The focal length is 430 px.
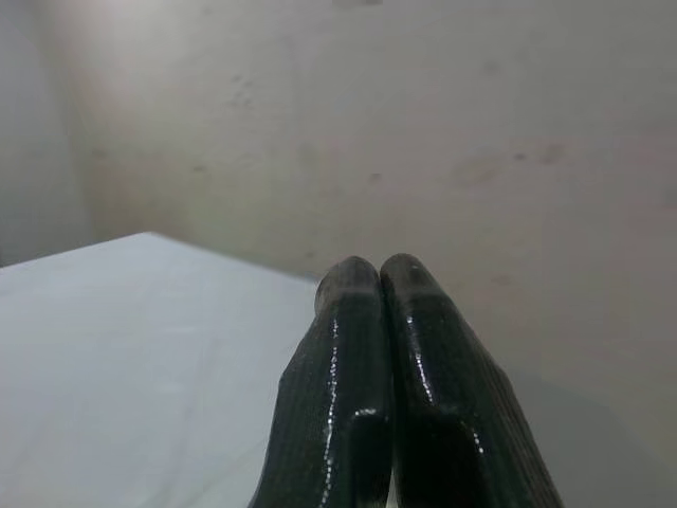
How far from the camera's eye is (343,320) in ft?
0.226

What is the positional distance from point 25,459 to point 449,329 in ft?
1.170

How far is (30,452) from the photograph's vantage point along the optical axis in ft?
1.010

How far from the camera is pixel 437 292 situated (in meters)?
0.077

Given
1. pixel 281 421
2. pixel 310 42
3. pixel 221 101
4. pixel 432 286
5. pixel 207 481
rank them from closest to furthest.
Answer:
pixel 281 421, pixel 432 286, pixel 207 481, pixel 310 42, pixel 221 101

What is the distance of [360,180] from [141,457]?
0.577m

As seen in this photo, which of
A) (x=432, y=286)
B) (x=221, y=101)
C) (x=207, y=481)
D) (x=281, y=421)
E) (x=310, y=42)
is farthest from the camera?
(x=221, y=101)

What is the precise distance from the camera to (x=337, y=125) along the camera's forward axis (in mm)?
771

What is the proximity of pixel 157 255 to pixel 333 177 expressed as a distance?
36.5 centimetres

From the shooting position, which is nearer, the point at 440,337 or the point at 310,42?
the point at 440,337

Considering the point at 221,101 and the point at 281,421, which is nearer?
the point at 281,421

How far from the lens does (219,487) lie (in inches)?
10.41

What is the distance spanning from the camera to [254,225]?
3.211ft

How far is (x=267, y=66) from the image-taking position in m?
0.821

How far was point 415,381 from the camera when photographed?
62 mm

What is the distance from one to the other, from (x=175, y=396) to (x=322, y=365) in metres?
0.340

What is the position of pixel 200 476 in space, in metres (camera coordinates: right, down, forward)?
(-0.087, 0.144, 0.274)

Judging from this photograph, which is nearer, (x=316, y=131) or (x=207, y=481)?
(x=207, y=481)

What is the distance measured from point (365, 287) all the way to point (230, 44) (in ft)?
3.027

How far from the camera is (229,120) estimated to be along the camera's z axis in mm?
933

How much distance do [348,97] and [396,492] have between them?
0.753 m

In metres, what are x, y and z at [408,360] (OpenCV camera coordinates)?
(0.011, 0.016, 0.065)

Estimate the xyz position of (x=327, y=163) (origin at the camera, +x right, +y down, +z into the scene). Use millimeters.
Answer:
(-17, -165, 798)
